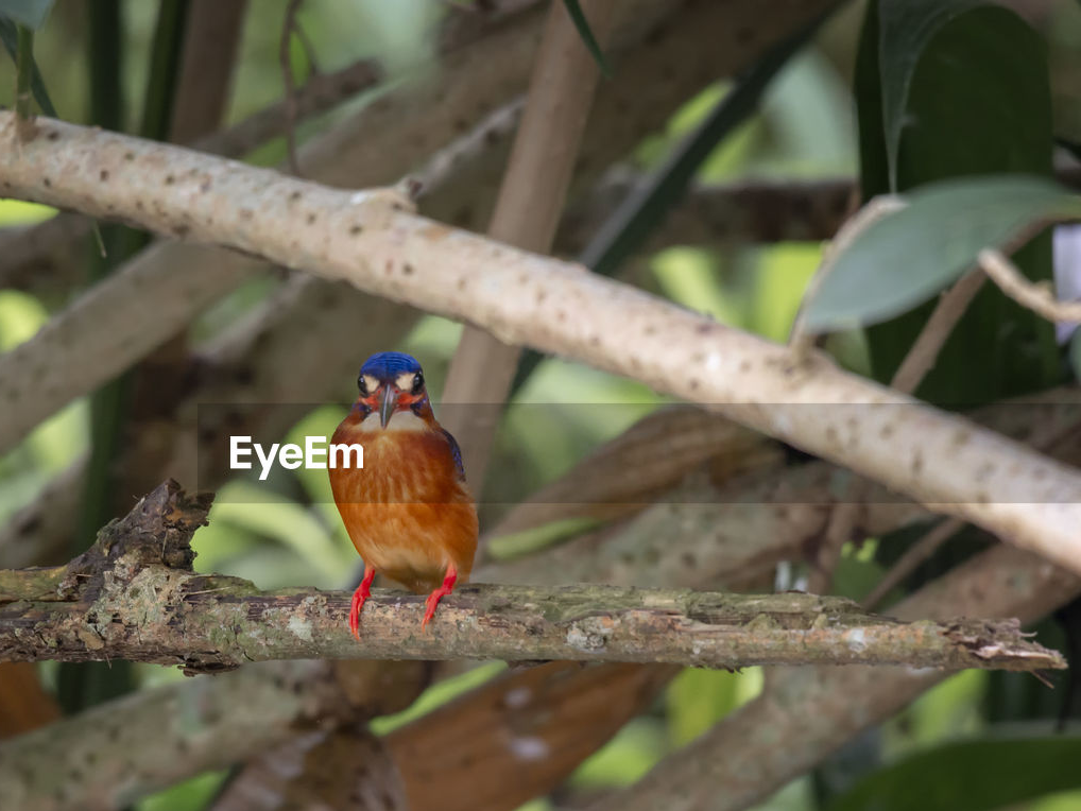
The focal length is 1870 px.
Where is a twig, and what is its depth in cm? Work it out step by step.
Location: (909, 386)
Edge pixels: (813, 593), (1017, 240)
Size in the image = sqrt((1017 - 813)^2 + (593 - 240)^2) = 408 px
Actual size ≈ 16.7 cm
Distance = focal length * actual size / size in the image = 1870 * 16.7 / 408 = 76.5 cm
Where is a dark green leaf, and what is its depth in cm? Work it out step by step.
Location: (676, 174)
Edge pixels: (511, 395), (828, 9)
Size in the image = sqrt((828 - 511)^2 + (395 - 9)^2) = 499 px
Actual size ≈ 28.1 cm
Distance = focal length * actual size / size in the image = 1870 * 28.1 / 499 = 105.3 cm
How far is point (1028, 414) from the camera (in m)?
0.957
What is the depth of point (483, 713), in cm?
102.2
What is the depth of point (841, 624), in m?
0.590
